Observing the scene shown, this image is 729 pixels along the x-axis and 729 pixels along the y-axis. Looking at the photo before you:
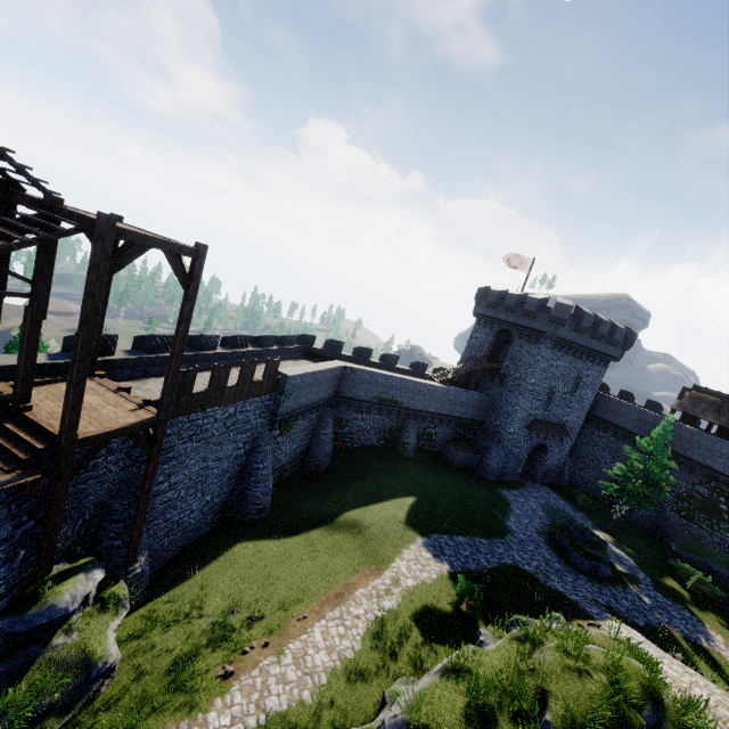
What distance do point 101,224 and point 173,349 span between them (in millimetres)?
4385

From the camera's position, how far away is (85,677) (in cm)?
1040

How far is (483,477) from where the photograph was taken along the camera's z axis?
33.6m

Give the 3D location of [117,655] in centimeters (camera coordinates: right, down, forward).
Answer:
(-766, 904, 1132)

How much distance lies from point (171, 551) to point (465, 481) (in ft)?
74.3

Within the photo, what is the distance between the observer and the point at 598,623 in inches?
632

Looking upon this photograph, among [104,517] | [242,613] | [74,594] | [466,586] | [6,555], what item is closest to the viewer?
[6,555]

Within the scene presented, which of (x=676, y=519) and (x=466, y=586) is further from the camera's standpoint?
(x=676, y=519)

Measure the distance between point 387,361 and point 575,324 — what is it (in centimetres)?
1693

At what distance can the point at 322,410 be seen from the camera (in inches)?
1139

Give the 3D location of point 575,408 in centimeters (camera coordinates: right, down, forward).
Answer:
(2119, 440, 3656)

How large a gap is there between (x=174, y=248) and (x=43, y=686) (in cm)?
1251

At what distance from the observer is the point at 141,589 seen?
14305 millimetres

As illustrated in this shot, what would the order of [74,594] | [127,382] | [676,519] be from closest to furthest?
1. [74,594]
2. [127,382]
3. [676,519]

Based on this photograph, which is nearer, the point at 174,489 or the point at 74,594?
the point at 74,594

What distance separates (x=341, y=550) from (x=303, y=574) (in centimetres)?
290

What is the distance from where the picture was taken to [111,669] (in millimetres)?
11023

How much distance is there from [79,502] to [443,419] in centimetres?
2820

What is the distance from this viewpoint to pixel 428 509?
81.5ft

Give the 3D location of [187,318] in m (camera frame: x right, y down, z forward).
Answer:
(-5.76, -1.50, 11.85)

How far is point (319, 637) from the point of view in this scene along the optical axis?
44.3 ft

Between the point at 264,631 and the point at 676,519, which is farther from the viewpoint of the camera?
the point at 676,519

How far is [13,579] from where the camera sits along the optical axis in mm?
9781
